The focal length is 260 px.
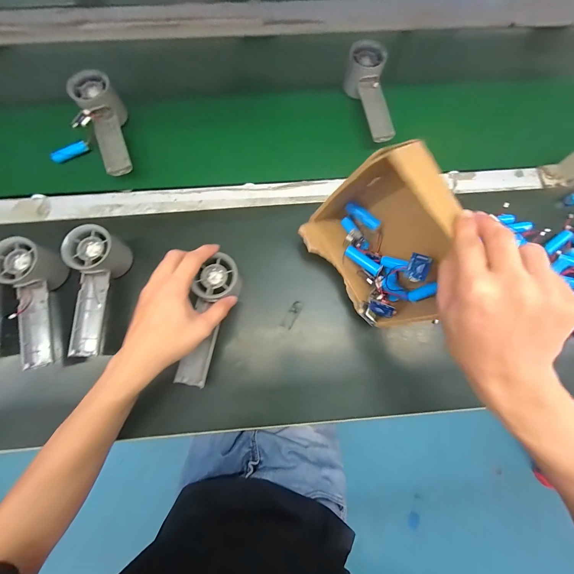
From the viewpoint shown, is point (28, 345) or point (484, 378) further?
point (28, 345)

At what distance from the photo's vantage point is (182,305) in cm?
27.2

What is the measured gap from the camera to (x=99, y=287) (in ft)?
1.095

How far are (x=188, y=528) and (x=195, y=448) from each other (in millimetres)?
107

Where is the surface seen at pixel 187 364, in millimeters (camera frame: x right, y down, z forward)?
(-120, 94, 320)

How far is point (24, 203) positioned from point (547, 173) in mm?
784

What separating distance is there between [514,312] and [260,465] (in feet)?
1.442

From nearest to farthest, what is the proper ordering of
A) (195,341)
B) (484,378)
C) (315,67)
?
(484,378), (195,341), (315,67)

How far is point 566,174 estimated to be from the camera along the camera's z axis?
0.397 meters

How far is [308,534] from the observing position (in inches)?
16.50

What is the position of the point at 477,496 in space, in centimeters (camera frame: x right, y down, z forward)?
(31.0, 34.1, 43.1)

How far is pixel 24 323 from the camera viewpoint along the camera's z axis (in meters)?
0.321

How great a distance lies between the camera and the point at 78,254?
0.326m

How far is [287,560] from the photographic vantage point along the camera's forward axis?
0.408 metres

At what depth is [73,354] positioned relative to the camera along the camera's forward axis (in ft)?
1.036

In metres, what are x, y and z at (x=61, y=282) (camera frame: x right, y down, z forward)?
(-0.303, -0.006, 0.355)

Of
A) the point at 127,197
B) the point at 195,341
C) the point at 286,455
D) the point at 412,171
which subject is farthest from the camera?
the point at 286,455

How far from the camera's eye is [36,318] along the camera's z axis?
0.331 meters

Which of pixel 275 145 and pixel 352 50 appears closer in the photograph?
pixel 352 50

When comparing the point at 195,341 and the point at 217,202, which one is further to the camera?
the point at 217,202

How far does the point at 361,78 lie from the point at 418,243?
0.292m

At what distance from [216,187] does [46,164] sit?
2.227 feet

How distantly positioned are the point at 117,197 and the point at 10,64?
1.775ft
